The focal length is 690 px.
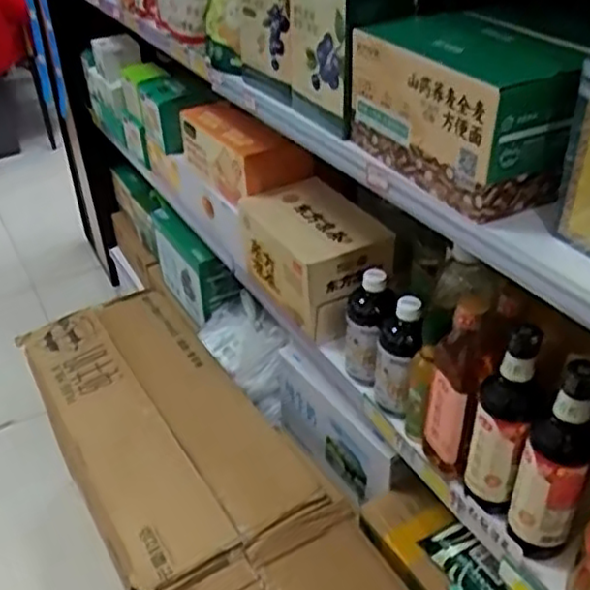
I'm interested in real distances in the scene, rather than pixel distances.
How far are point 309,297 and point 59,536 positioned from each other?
3.034ft

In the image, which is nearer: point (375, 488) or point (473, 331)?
point (473, 331)

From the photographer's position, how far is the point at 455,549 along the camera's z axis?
0.917 meters

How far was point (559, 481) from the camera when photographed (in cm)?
68.7

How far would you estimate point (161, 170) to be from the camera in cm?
154.5

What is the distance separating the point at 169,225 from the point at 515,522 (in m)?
1.143

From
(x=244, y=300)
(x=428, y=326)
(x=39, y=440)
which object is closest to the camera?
(x=428, y=326)

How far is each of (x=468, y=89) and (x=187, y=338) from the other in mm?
892

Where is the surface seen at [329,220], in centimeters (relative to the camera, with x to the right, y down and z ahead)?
(5.5, -11.7, 109.3)

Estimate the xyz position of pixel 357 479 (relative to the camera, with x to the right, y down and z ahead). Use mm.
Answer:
(104, 308, 1167)

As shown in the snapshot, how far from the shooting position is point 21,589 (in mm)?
1505

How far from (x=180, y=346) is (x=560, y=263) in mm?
876

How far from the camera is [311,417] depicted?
1212 millimetres

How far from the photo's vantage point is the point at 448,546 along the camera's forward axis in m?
0.926

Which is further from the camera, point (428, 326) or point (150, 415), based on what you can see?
point (150, 415)

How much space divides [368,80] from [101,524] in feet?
2.801

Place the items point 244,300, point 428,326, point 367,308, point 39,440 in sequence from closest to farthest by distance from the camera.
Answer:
point 428,326 < point 367,308 < point 244,300 < point 39,440

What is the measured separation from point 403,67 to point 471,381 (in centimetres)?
33.9

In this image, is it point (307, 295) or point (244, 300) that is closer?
point (307, 295)

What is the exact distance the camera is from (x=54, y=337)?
53.71 inches

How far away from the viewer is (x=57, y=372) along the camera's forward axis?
127.5 centimetres

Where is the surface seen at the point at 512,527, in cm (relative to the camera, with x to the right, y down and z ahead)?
(23.7, 25.4, 76.8)

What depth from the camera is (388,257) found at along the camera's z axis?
3.442 feet
